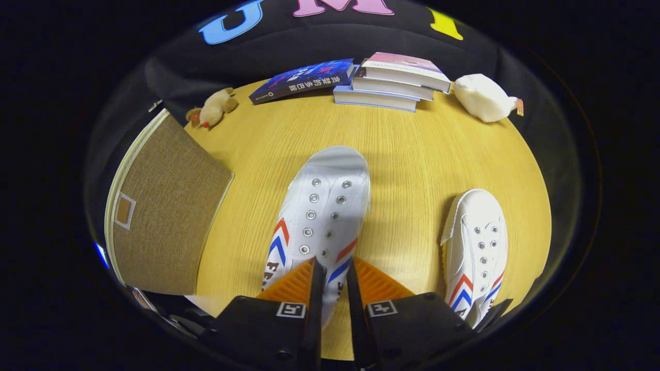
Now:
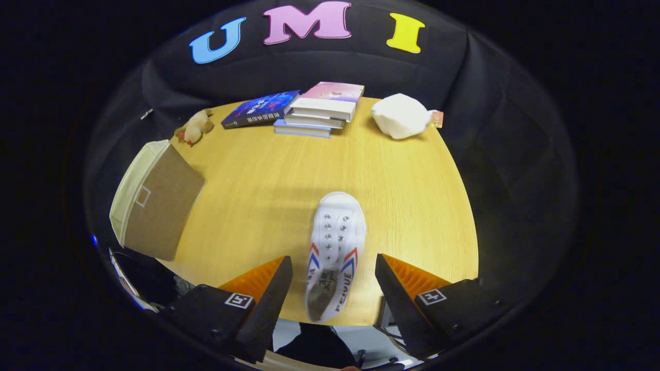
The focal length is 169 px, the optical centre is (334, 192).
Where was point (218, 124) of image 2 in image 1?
[244, 100]
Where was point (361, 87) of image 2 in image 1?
[429, 62]
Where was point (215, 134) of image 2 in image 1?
[241, 113]
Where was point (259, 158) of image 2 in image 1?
[321, 136]
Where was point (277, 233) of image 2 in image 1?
[385, 264]
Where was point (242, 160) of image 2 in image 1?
[290, 140]
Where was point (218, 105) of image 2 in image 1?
[241, 85]
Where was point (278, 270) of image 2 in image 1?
on the gripper
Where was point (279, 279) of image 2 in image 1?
on the gripper
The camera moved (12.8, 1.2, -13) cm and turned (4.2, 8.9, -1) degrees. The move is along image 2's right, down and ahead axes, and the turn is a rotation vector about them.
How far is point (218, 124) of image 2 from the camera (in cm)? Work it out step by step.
In image 1: (244, 100)
Lens distortion: too large to triangulate
Estimated depth ≈ 50.9 cm
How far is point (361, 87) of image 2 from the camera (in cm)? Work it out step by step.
In image 1: (429, 62)
Lens distortion: too large to triangulate
Estimated depth ≈ 44.3 cm
